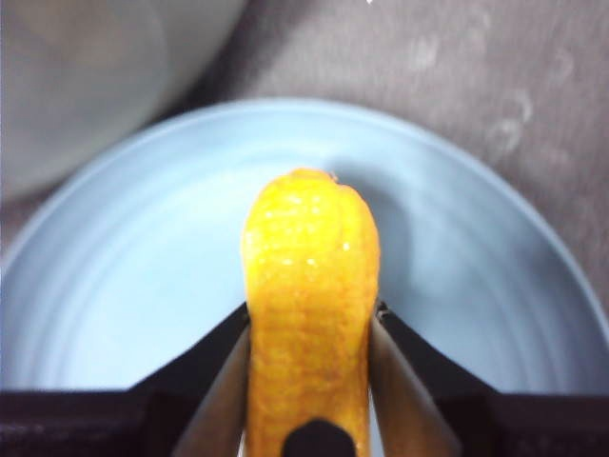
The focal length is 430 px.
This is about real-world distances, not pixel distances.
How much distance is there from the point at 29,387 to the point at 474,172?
16.5cm

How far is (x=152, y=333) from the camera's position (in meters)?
0.153

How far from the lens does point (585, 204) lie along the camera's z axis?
147mm

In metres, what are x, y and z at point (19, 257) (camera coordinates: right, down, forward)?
(-0.100, 0.010, 0.147)

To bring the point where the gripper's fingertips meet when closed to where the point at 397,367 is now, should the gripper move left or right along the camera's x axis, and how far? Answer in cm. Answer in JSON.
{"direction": "right", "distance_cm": 1.9}

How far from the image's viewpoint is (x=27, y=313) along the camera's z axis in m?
0.150

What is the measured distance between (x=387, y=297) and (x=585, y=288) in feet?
0.185

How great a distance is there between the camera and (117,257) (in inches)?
6.23

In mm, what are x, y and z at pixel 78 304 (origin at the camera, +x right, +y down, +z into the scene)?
(-84, 28, 156)

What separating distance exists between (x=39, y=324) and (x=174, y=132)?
0.083m

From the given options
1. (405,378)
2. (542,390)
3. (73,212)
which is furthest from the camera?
(73,212)

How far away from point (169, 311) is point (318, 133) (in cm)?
8.2

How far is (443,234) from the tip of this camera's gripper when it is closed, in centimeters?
5.0

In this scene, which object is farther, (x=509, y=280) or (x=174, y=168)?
(x=174, y=168)

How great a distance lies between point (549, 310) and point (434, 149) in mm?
59

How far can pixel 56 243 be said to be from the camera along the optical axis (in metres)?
0.151

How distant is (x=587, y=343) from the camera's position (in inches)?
4.72

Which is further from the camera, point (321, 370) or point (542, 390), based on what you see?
point (542, 390)

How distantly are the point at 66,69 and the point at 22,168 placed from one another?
0.037 m

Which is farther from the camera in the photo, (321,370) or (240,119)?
(240,119)

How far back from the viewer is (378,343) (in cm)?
10.8

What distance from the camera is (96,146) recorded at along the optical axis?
14.5 cm

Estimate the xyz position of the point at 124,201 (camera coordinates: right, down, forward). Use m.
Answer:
(-0.067, -0.009, 0.155)

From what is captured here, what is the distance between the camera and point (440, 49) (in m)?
0.168

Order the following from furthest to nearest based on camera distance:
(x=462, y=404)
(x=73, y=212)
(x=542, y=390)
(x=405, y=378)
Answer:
(x=73, y=212), (x=542, y=390), (x=405, y=378), (x=462, y=404)

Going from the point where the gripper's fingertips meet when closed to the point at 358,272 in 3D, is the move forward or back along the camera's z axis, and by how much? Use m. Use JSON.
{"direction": "back", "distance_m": 0.023}

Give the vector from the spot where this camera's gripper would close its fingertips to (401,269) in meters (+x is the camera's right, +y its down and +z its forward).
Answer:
(0.030, -0.011, 0.011)
